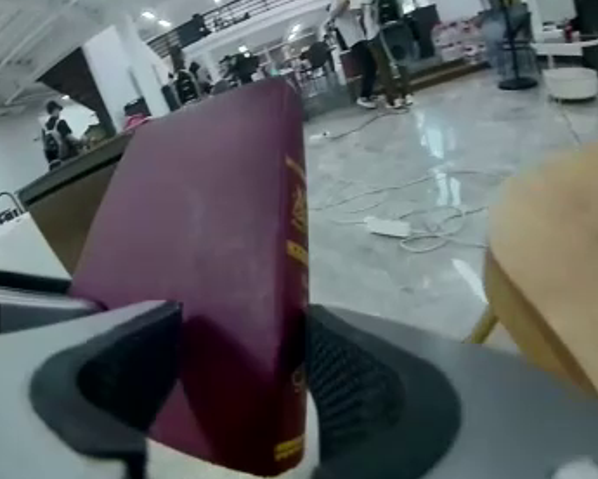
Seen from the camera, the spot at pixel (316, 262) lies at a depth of 1.1 m.
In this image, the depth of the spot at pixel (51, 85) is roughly 2.7 m.
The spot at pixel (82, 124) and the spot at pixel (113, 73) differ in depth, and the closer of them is the spot at pixel (113, 73).
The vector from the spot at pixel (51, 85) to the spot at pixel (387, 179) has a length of 5.5 m.
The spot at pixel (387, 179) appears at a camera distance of 1.4 m.
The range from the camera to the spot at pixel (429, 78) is 2.9 m.
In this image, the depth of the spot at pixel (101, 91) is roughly 2.8 m.
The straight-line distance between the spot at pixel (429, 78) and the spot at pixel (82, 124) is 6.5 m.
